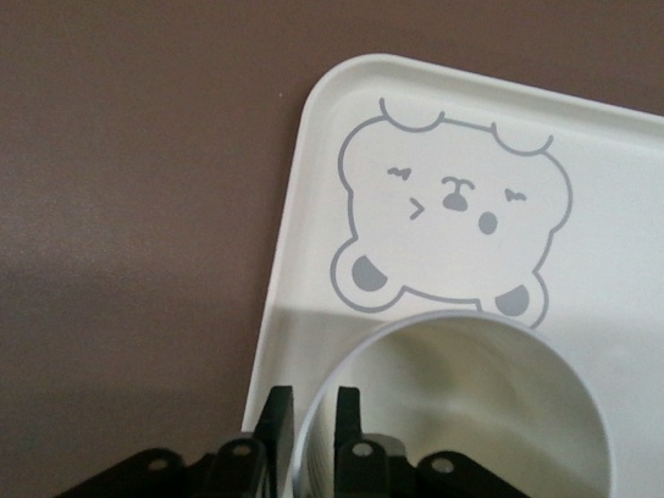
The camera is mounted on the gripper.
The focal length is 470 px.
Seen from the camera, the white round cup seen at (x=455, y=426) lies at a depth of 18 cm.
The distance between the lens and the spot at pixel (x=464, y=160) is 20 cm.
The spot at pixel (x=468, y=496) sits 10 cm from the camera.
